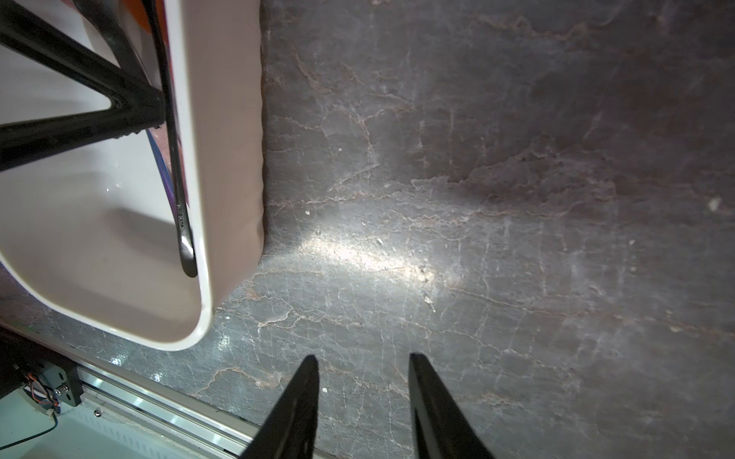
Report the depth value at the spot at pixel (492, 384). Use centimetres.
Approximately 18.2 centimetres
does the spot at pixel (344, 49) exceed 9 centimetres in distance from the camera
Yes
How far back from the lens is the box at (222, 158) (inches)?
Approximately 4.6 inches
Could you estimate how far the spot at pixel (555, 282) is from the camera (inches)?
Approximately 5.9 inches
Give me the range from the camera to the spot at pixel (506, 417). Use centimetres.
Approximately 18.9 centimetres
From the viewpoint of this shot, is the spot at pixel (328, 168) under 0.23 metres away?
Yes
